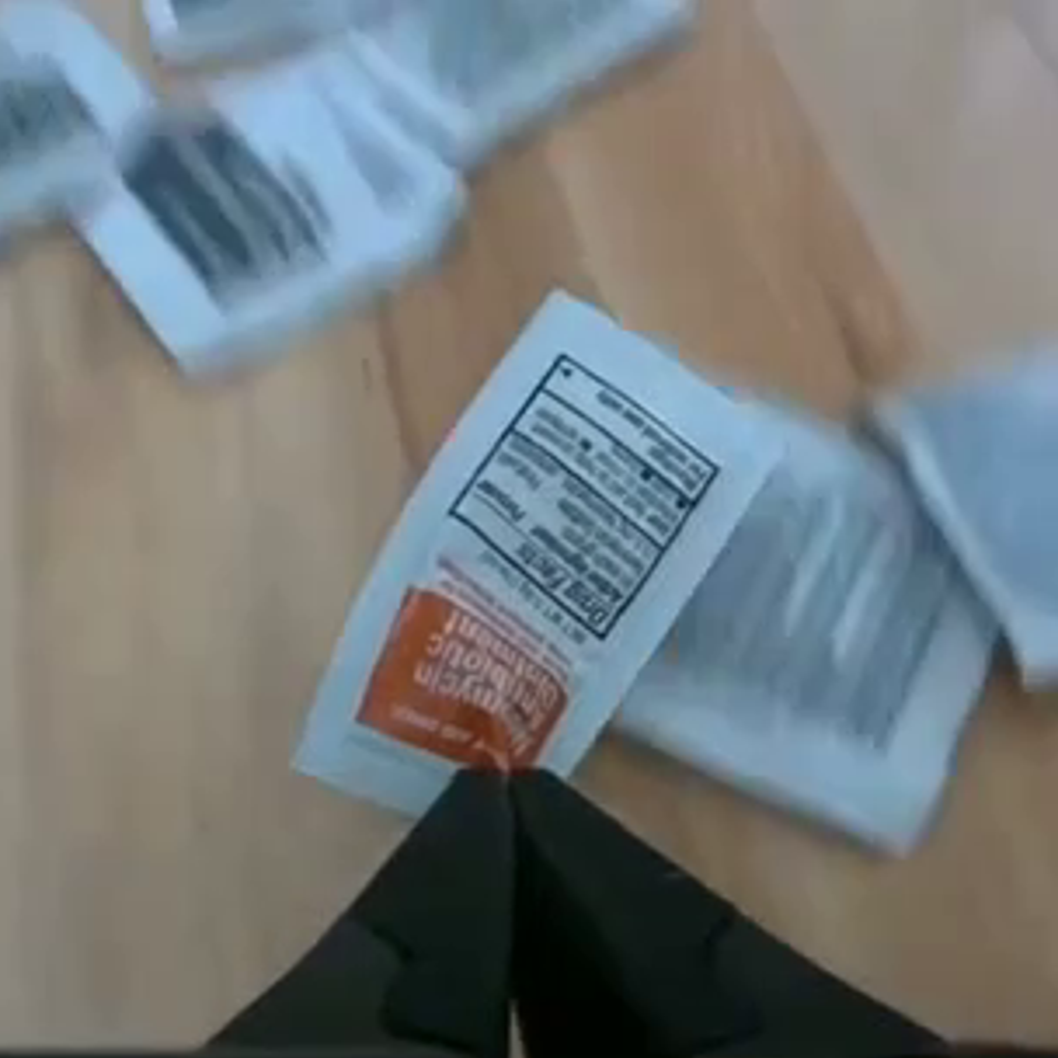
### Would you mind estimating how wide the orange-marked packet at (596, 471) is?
30 mm

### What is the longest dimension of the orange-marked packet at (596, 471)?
57 mm

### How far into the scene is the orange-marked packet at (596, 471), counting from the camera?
120 mm

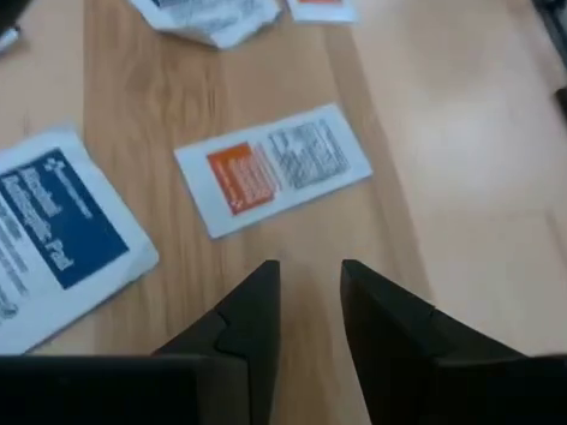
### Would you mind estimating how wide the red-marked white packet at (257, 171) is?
31 mm

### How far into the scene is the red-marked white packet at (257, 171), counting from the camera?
128 mm

